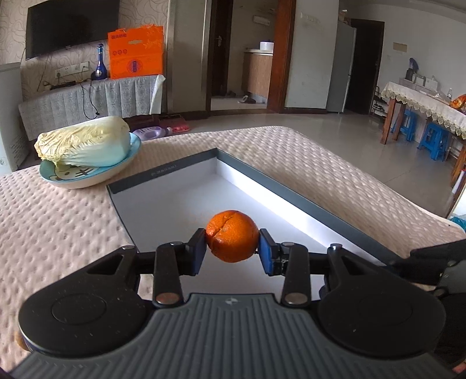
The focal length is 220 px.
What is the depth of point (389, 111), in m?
1.885
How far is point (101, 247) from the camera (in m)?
0.202
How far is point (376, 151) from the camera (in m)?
1.948
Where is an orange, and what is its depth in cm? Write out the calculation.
Position in the image: (232, 233)
Opposite edges: (224, 211), (241, 260)
Size in the image = √((241 - 224)² + (260 - 211)²) = 52 px
True size ≈ 3.6 cm
Distance = focal length · true size / size in the image = 220 · 3.6 / 52 = 15.2 cm
